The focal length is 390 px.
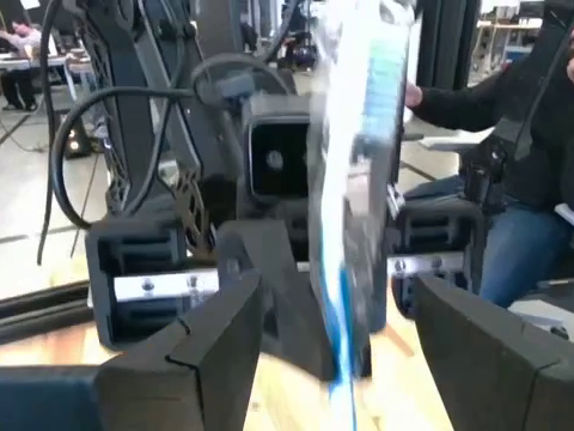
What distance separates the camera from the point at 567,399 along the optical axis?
0.165ft

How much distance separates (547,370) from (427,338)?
3.9 cm

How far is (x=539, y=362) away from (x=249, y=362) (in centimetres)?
5.8

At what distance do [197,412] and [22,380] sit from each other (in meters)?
0.030

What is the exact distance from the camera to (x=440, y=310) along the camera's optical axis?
0.281 ft

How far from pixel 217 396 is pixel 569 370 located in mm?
56

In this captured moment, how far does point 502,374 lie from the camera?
0.210ft

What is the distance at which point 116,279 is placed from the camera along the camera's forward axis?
0.626ft

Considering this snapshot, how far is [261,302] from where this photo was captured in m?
0.101

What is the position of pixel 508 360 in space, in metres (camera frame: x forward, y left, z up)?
(0.062, -0.037, -0.024)

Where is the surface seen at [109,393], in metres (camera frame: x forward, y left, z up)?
(0.038, 0.017, -0.017)

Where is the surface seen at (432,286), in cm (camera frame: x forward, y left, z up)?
(9.2, -3.5, -1.7)

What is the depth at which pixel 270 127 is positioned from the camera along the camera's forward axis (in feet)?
0.622

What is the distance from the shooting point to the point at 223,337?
7.1cm

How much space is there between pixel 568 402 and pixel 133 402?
0.182ft

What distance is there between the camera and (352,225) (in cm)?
10.5

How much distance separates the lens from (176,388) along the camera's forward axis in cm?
5.3
